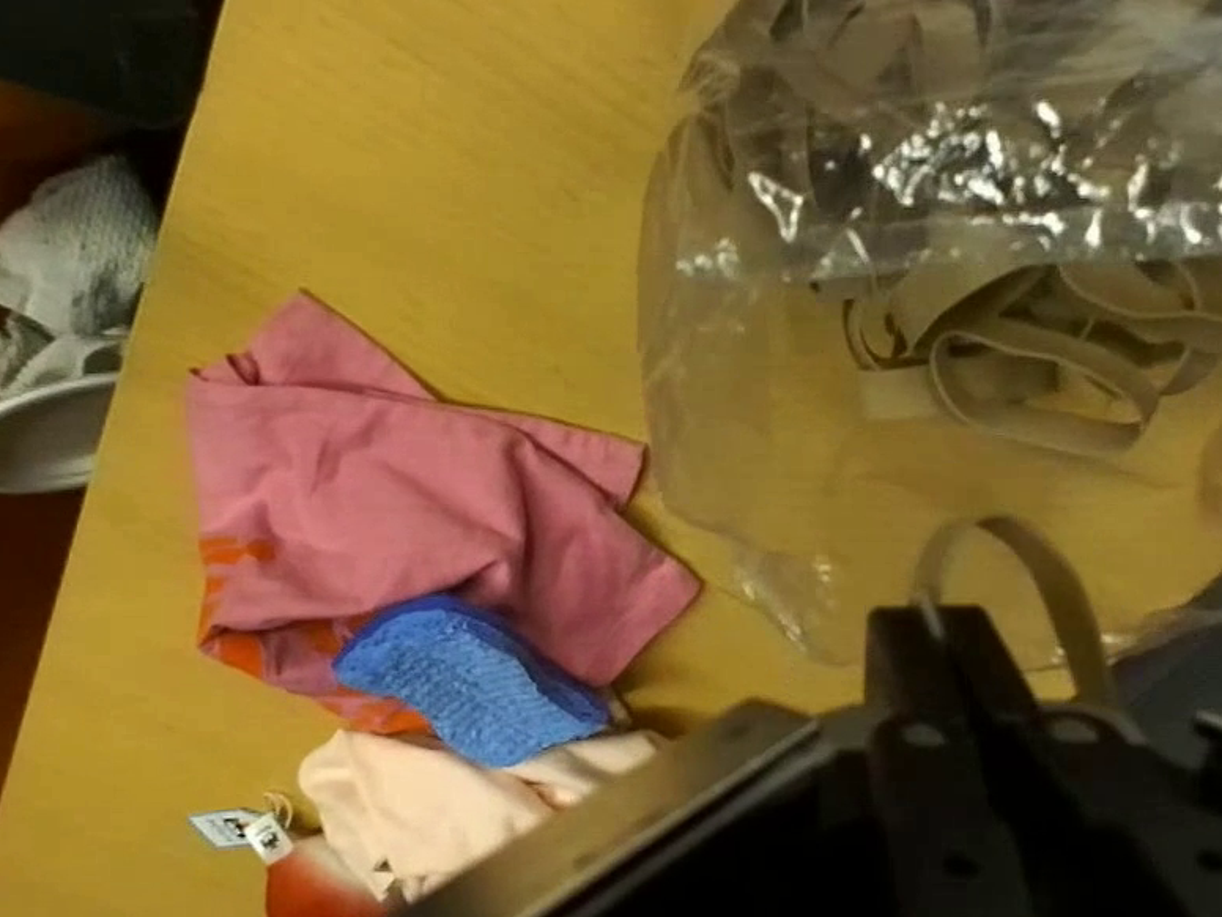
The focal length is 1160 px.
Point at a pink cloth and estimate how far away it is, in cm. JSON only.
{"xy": [386, 498], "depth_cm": 47.8}
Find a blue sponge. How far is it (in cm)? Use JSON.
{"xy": [435, 656], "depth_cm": 46.9}
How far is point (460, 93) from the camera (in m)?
0.408
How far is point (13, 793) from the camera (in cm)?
69.9
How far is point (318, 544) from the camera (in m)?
0.485
